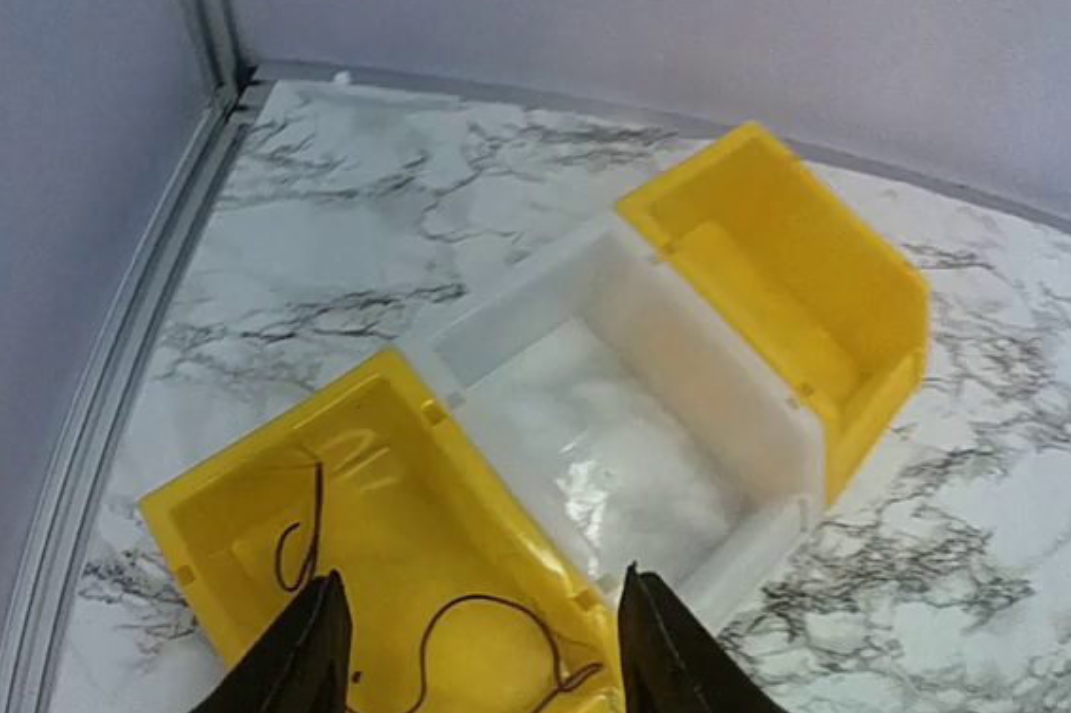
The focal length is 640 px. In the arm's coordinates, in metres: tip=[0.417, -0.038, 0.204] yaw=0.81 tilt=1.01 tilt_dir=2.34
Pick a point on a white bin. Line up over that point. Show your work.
White bin: at (649, 440)
Going straight down, the gripper lands at: (456, 630)
Gap right in the picture: about 0.098 m
Gap up in the picture: about 0.092 m
Picture right, in the arm's axes = (cos(yaw), sin(yaw)) = (cos(0.81), sin(0.81)) = (0.689, 0.724)
Picture up, in the arm's axes = (-sin(yaw), cos(yaw)) = (-0.724, 0.689)
Move = gap right * picture right + gap up * picture up = 0.098 * (0.689, 0.724) + 0.092 * (-0.724, 0.689) = (0.001, 0.134) m
New position = tip + move = (0.417, -0.038) + (0.001, 0.134) = (0.418, 0.096) m
Length of the move = sqrt(0.001^2 + 0.134^2) = 0.134 m
Lined up to begin with (within 0.02 m)? 0.134 >= 0.02, so no
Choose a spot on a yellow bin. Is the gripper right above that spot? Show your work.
Yellow bin: at (827, 300)
Going straight down, the gripper lands at: (456, 630)
Gap right in the picture: about 0.218 m
Gap up in the picture: about 0.167 m
Picture right, in the arm's axes = (cos(yaw), sin(yaw)) = (cos(0.81), sin(0.81)) = (0.689, 0.724)
Picture up, in the arm's axes = (-sin(yaw), cos(yaw)) = (-0.724, 0.689)
Move = gap right * picture right + gap up * picture up = 0.218 * (0.689, 0.724) + 0.167 * (-0.724, 0.689) = (0.029, 0.273) m
New position = tip + move = (0.417, -0.038) + (0.029, 0.273) = (0.446, 0.235) m
Length of the move = sqrt(0.029^2 + 0.273^2) = 0.275 m
Lined up (within 0.02 m)? 0.275 >= 0.02, so no
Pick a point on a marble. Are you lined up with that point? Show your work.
Marble: at (372, 203)
Going straight down, the gripper lands at: (456, 630)
Gap right in the picture: about -0.053 m
Gap up in the picture: about 0.242 m
Picture right, in the arm's axes = (cos(yaw), sin(yaw)) = (cos(0.81), sin(0.81)) = (0.689, 0.724)
Picture up, in the arm's axes = (-sin(yaw), cos(yaw)) = (-0.724, 0.689)
Move = gap right * picture right + gap up * picture up = -0.053 * (0.689, 0.724) + 0.242 * (-0.724, 0.689) = (-0.212, 0.128) m
New position = tip + move = (0.417, -0.038) + (-0.212, 0.128) = (0.205, 0.090) m
Length of the move = sqrt((-0.212)^2 + 0.128^2) = 0.248 m
Lined up (within 0.02 m)? 0.248 >= 0.02, so no
